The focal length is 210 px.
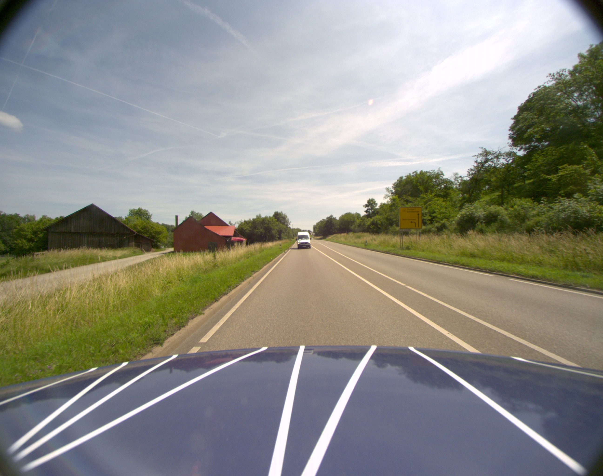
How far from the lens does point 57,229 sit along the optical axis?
34814 millimetres

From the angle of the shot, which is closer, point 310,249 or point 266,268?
point 266,268

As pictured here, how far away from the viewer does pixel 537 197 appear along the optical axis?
3095 centimetres

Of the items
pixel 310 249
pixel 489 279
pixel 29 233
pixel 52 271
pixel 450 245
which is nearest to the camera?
pixel 489 279

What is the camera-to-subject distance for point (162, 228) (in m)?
53.6

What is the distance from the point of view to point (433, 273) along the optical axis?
9254 mm

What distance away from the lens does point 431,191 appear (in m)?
47.7

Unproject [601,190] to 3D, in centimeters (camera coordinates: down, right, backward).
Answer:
(-381, 2297, -1627)

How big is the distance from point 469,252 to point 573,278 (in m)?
5.61

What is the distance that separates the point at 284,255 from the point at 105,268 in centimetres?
1568

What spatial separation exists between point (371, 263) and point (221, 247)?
33.5 metres

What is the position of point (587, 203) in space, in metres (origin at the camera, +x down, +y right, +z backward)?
(-3.03, 23.20, -17.28)

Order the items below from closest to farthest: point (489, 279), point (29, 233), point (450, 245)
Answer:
1. point (489, 279)
2. point (450, 245)
3. point (29, 233)

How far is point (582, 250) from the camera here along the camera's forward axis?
777 centimetres

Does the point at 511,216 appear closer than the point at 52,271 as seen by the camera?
No

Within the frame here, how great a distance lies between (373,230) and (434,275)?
50.4 meters

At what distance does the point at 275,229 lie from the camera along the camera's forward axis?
188ft

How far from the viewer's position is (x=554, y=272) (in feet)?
25.3

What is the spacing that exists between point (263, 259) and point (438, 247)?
12.2 meters

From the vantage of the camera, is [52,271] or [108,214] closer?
[52,271]

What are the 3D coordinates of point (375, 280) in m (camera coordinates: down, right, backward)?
(1.52, 2.76, -8.03)

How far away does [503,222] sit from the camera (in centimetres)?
2162

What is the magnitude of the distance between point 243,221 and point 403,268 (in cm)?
6387
